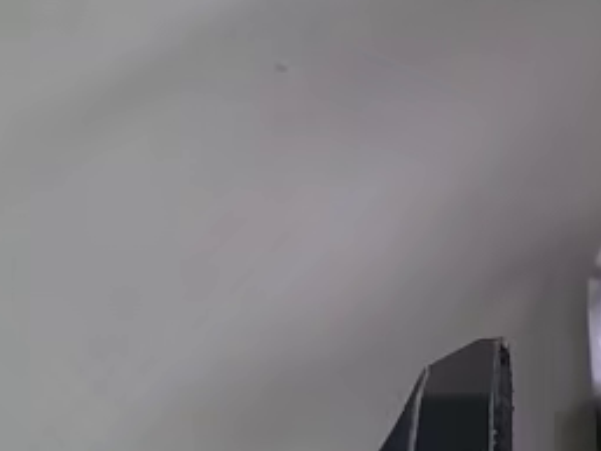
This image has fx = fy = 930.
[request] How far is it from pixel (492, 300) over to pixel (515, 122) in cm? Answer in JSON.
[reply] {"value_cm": 2.2}
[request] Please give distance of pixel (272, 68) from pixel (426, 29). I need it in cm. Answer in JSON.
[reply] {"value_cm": 2.0}
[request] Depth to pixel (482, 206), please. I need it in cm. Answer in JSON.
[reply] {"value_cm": 10.8}
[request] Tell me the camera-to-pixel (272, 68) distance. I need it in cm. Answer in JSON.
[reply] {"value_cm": 12.1}
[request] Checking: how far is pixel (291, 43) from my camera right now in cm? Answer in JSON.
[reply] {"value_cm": 12.1}
